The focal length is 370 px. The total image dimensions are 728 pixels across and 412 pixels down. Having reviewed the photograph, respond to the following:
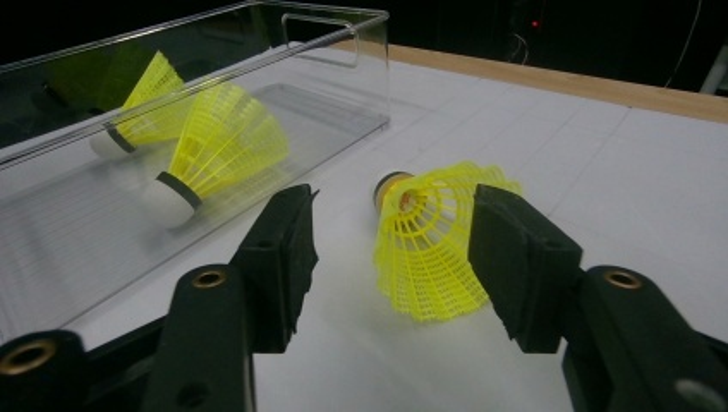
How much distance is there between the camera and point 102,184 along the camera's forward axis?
0.149 metres

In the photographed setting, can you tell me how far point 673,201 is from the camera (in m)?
0.191

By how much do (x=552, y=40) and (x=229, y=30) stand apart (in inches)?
62.05

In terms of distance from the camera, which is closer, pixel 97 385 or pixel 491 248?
pixel 97 385

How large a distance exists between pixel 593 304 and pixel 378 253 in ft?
0.263

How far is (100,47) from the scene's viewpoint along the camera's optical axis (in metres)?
0.246

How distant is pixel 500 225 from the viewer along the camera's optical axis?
8.6 centimetres

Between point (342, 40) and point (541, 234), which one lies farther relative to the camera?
point (342, 40)

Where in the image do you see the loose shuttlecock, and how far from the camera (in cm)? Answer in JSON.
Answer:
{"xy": [435, 236], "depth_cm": 17.7}

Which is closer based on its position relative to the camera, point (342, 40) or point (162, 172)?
point (162, 172)

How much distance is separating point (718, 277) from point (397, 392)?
0.142 meters

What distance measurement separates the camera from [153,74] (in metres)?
0.253

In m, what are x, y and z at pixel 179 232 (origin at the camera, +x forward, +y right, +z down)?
(0.190, -0.094, 0.014)

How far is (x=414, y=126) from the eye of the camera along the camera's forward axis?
0.905 feet

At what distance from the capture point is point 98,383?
0.198ft

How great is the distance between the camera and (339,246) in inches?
7.36

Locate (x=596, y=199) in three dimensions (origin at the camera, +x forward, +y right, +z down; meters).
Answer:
(0.197, 0.124, -0.003)

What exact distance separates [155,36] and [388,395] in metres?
0.278
